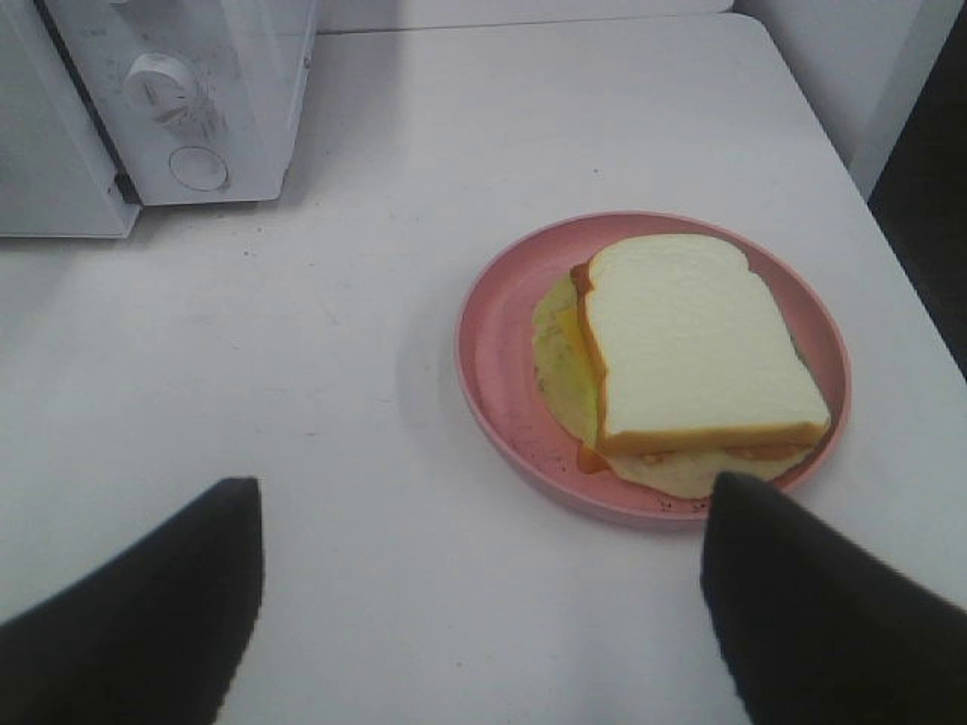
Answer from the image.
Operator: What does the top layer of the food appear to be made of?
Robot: White bread
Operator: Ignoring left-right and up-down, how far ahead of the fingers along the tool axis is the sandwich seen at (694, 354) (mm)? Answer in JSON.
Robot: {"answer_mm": 242}
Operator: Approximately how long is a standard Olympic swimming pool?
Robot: 50 metres
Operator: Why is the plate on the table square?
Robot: It is not square; it is round.
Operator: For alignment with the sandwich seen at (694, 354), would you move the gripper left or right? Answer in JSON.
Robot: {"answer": "right"}
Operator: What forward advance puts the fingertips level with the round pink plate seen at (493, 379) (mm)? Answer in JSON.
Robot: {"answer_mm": 287}
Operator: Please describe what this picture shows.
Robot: A sandwich rests on a round pink plate on a white surface, with a grey object bearing round knobs at the upper left and two dark, blurred gripper fingers at the bottom.
